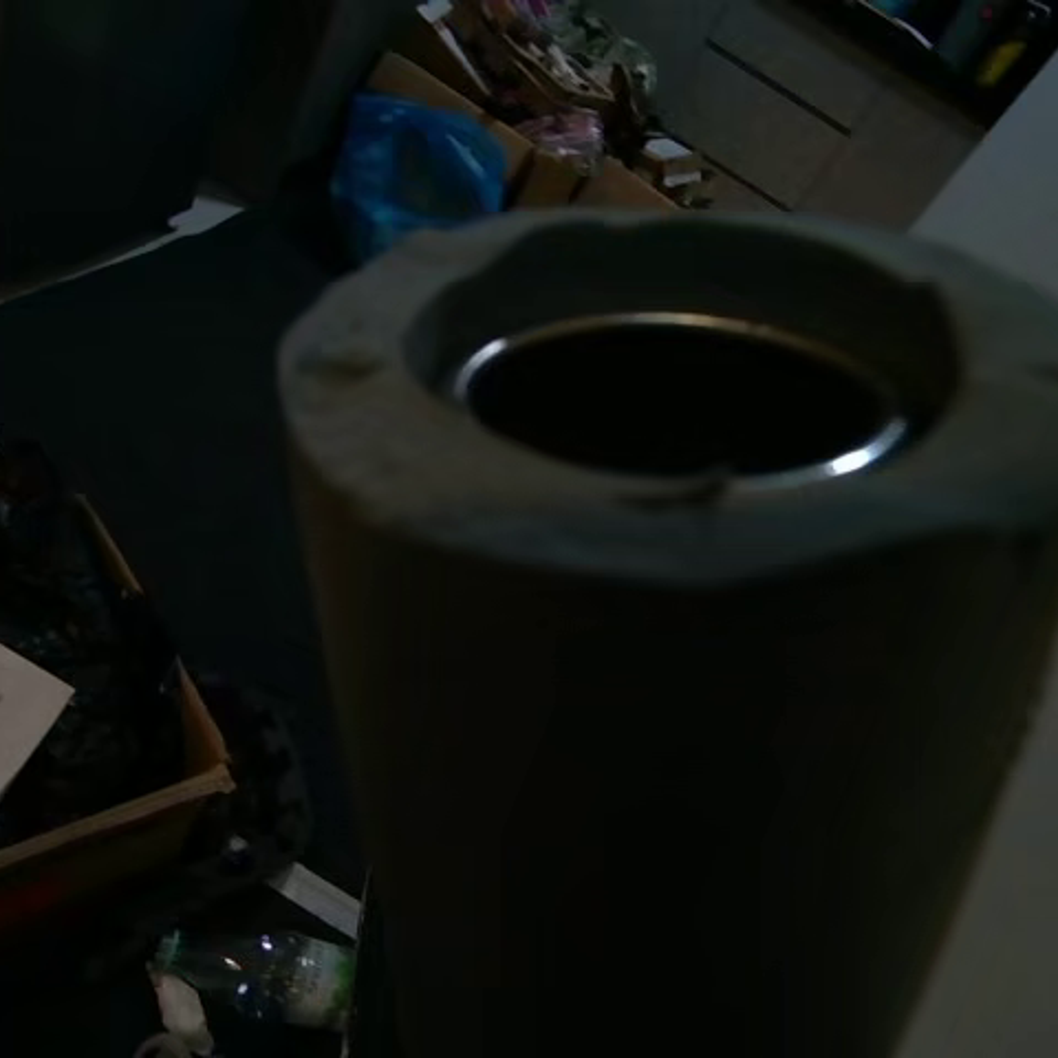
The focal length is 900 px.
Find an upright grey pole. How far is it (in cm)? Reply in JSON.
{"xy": [684, 640], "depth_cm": 6.3}
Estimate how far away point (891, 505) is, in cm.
6.2
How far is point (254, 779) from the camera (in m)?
0.76
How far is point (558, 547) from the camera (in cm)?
6.2
